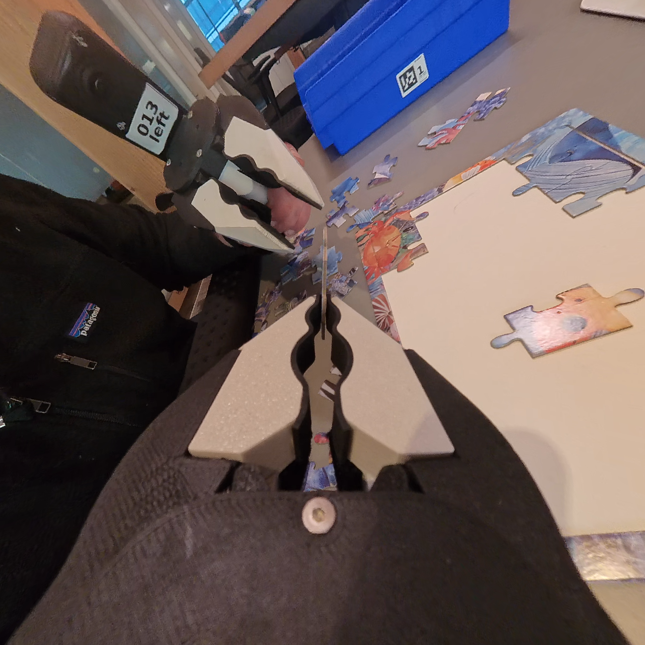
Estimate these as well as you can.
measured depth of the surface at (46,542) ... 0.226 meters
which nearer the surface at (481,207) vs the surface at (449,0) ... the surface at (481,207)
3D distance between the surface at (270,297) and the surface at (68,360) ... 0.212 meters
